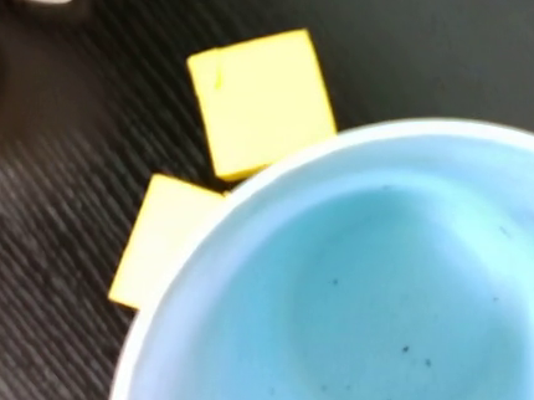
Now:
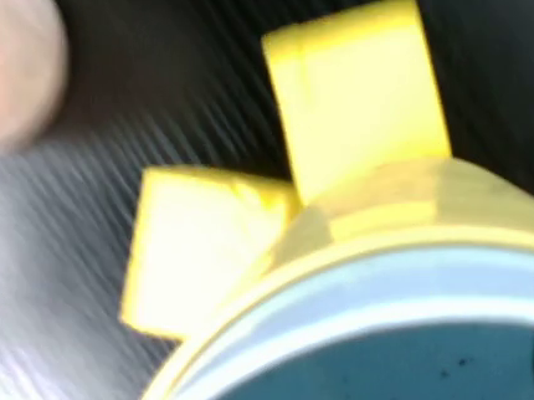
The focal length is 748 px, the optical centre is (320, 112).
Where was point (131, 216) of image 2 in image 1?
[54, 213]
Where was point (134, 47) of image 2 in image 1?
[56, 66]
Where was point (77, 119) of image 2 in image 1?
[3, 130]
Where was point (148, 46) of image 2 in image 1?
[69, 64]
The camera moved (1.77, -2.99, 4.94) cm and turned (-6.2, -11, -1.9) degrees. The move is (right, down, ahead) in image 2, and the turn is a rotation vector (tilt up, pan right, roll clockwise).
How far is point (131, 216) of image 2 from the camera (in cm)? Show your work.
In image 1: (54, 213)
Lens distortion: small
With the camera's turn undone = (54, 213) rotated by (6.2, 11, 1.9) degrees = (207, 122)
Disparity in y = 122 - 216 = -94 px
Pixels from centre = 122 - 112 = 10 px
Depth = (focal length × move down - pixels from centre × move ahead) / disparity = (748 × (-2.99) - 10 × 4.94) / (-94) = (-2236.52 - 49.4) / (-94) = -2285.92 / (-94) = 24.3 cm
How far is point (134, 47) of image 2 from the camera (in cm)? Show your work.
In image 1: (56, 66)
Lens distortion: small
With the camera's turn undone = (56, 66) rotated by (6.2, 11, 1.9) degrees = (210, -18)
Disparity in x = 210 - 134 = 76 px
Pixels from centre = 210 - 320 = -110 px
Depth = (focal length × move right - pixels from centre × move ahead) / disparity = (748 × 1.77 - (-110) × 4.94) / 76 = (1323.96 - (-543.4)) / 76 = 1867.36 / 76 = 24.6 cm
